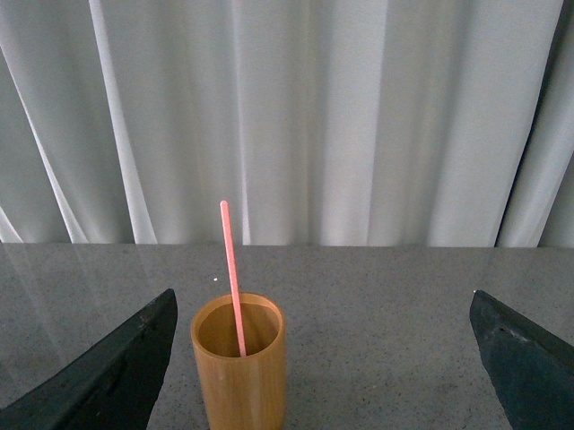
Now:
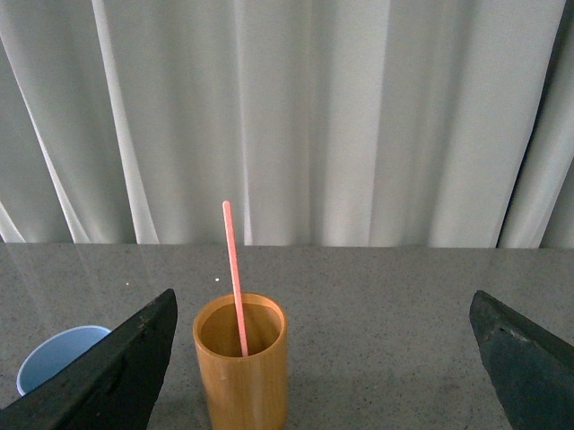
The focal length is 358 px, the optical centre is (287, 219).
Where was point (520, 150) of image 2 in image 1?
[518, 149]
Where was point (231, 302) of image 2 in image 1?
[229, 302]
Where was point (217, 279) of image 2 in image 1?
[215, 279]
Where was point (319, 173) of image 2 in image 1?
[318, 172]
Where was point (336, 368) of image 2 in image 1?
[335, 368]
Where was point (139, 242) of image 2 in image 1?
[137, 242]
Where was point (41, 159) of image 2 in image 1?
[39, 160]
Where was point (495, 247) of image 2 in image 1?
[493, 246]
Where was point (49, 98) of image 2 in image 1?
[46, 97]
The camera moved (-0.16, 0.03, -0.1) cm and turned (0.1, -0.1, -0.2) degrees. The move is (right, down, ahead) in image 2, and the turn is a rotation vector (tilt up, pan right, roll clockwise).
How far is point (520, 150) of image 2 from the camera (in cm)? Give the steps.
Same point in image 1: (518, 149)
Lens distortion: small
With the camera's turn undone = (518, 149) rotated by (-0.1, 0.1, 0.2) degrees = (519, 150)
Parallax in x = 519 - 520 = -1 px, too small to triangulate
Depth ≈ 55.5 cm
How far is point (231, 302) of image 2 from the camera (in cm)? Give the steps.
Same point in image 1: (229, 302)
Lens distortion: small
With the camera's turn undone = (229, 302) rotated by (-0.1, 0.1, 0.2) degrees = (229, 302)
Parallax in x = 229 - 231 = -2 px, too small to triangulate
Depth ≈ 33.8 cm
